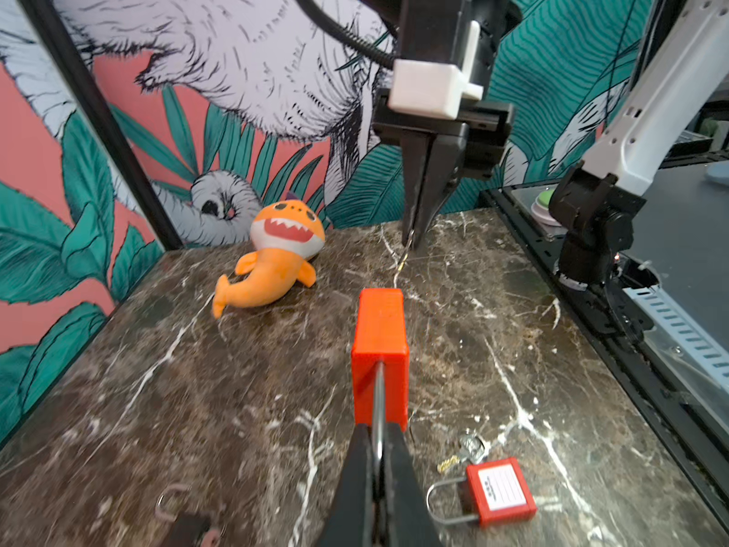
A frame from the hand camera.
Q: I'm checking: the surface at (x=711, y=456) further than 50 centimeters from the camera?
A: no
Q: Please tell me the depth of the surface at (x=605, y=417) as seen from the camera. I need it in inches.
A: 11.8 inches
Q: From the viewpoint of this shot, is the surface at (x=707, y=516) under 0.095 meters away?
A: no
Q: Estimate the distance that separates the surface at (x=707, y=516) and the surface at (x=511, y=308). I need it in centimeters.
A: 23.9 centimeters
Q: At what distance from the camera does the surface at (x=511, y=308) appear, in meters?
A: 0.423 meters
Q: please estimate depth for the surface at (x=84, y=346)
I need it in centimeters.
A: 50.5 centimeters
